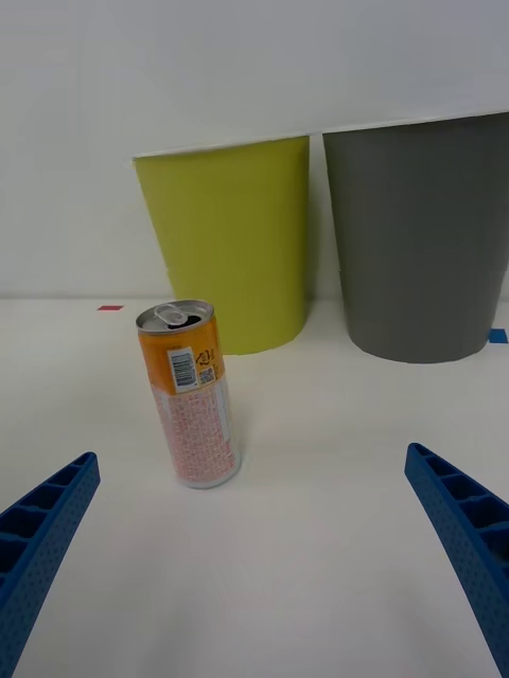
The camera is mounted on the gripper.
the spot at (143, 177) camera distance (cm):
42.5
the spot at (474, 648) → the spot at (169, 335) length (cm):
22.4
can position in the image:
(191, 392)
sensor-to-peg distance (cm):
Not in this picture
